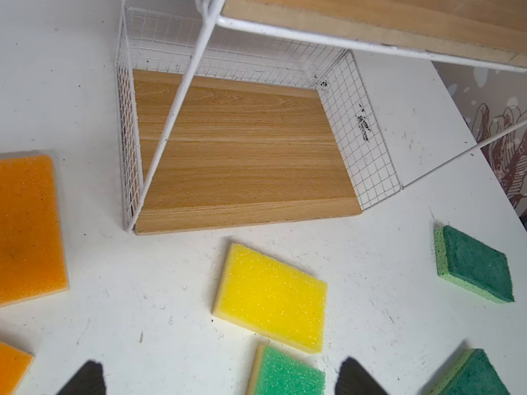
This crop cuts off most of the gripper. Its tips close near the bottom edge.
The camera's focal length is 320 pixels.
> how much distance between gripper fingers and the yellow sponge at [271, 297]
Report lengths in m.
0.24 meters.
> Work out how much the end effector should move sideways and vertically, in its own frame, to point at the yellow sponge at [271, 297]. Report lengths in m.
0.06 meters to the right, 0.15 meters down.
